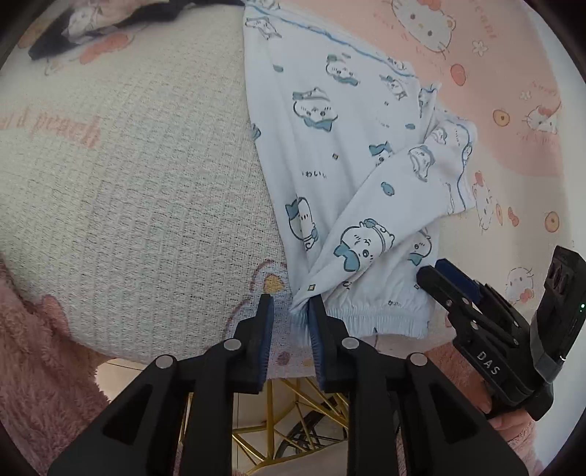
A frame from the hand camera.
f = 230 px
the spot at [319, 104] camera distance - 0.158 meters
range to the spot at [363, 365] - 0.066 meters
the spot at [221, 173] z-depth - 0.133 meters
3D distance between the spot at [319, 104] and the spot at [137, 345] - 0.217 meters
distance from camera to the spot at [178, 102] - 0.125 meters
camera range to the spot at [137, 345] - 0.104 meters
